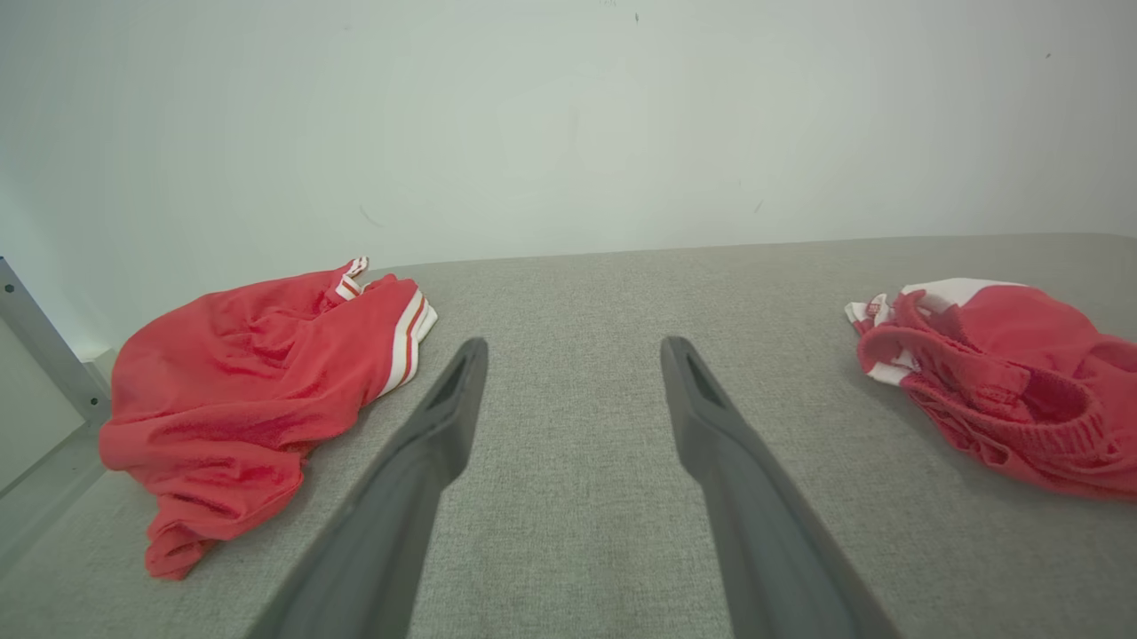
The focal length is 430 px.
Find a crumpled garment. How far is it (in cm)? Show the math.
Location: (258, 374)
Edge pixels: (130, 474), (414, 281)
Apparent size = sqrt((414 - 130)^2 + (474 - 281)^2) = 343 px
Actual size: about 22.4 cm
Depth = focal length * actual size / apparent size = 430 * 22.4 / 343 = 28.1 cm
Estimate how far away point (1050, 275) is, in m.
0.39
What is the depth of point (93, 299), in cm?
72.0
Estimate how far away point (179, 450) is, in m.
0.21
